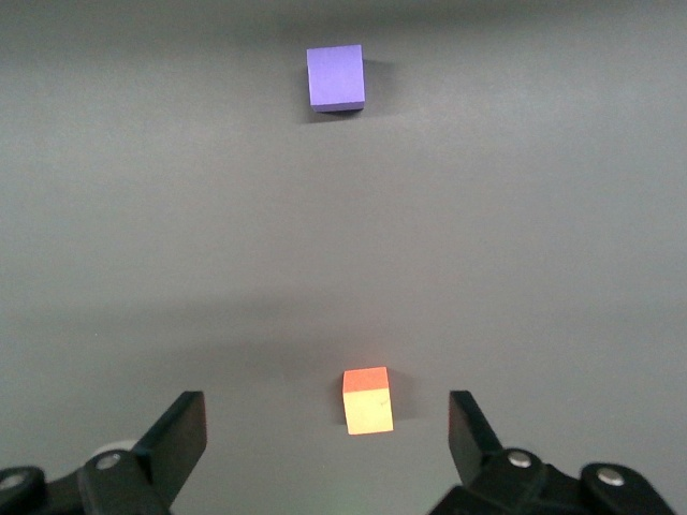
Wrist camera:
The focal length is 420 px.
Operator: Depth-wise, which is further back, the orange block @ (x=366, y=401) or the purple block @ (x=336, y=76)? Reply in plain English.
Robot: In terms of distance to the camera, between the orange block @ (x=366, y=401) and the purple block @ (x=336, y=76) the larger belongs to the orange block.
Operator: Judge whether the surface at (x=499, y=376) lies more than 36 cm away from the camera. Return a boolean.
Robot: true
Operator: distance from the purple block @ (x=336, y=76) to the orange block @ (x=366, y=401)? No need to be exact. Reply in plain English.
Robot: The vector from the purple block @ (x=336, y=76) to the orange block @ (x=366, y=401) has a length of 40 cm.
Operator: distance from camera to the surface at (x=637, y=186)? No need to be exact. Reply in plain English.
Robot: The camera's distance to the surface at (x=637, y=186) comes out to 53 cm.
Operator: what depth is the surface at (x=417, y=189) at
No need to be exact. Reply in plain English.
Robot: The depth of the surface at (x=417, y=189) is 54 cm.
